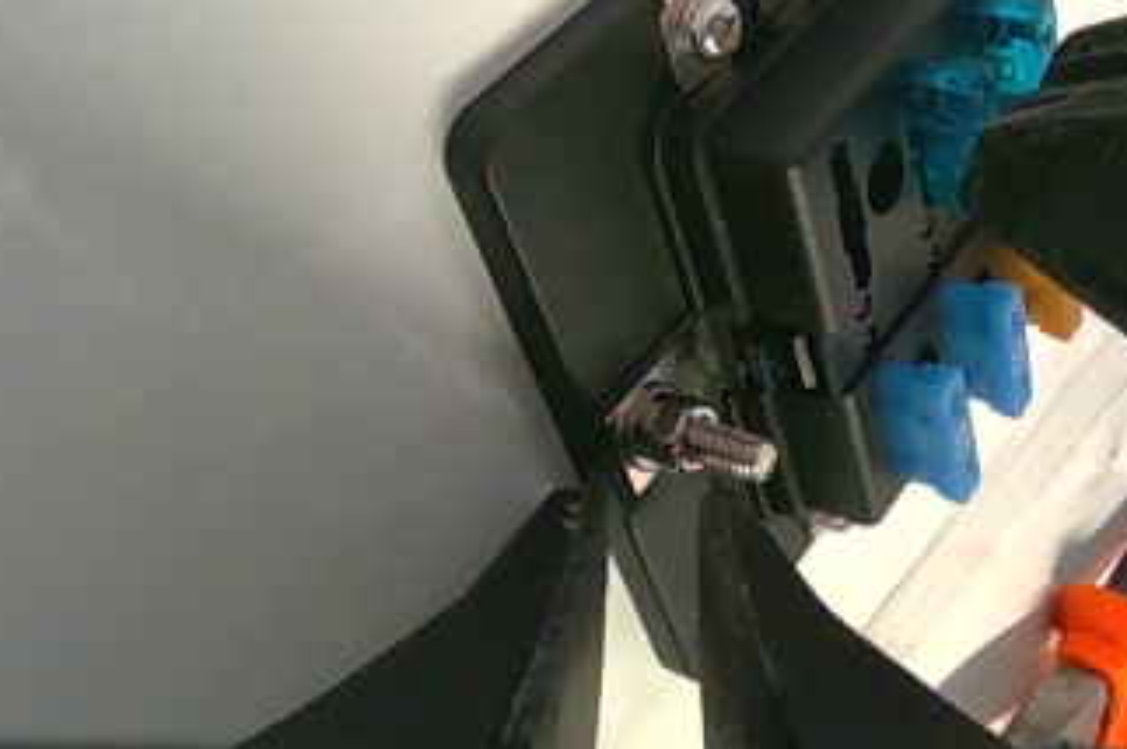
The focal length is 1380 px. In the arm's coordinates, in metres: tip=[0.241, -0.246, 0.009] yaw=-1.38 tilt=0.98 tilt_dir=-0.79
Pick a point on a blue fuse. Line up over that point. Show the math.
Blue fuse: pixel (922, 393)
Where the gripper would land: (585, 503)
Gap right in the image ≈ 0.020 m
Gap up in the image ≈ 0.014 m
Image right, in the arm's axes = (cos(yaw), sin(yaw)) = (cos(-1.38), sin(-1.38)) = (0.190, -0.982)
Image up, in the arm's axes = (-sin(yaw), cos(yaw)) = (0.982, 0.190)
Move = gap right · image right + gap up · image up = 0.020 · (0.190, -0.982) + 0.014 · (0.982, 0.190) = (0.018, -0.017) m
Target = tip + move = (0.241, -0.246) + (0.018, -0.017) = (0.259, -0.263) m
Distance to move = √(0.018² + (-0.017)²) = 0.025 m
Lined up already (within 0.02 m)? 0.025 ≥ 0.02, so no
